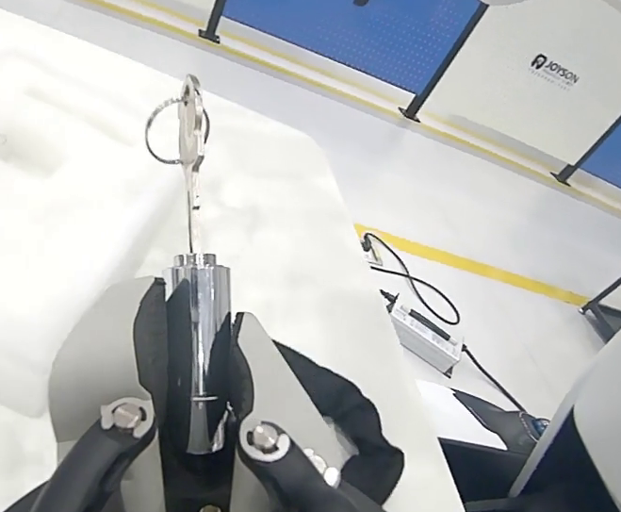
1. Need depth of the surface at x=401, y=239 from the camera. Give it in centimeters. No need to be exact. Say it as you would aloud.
Two hundred eight centimetres
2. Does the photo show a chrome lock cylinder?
Yes
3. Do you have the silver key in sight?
Yes
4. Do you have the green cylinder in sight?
No
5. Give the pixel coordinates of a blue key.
Not found
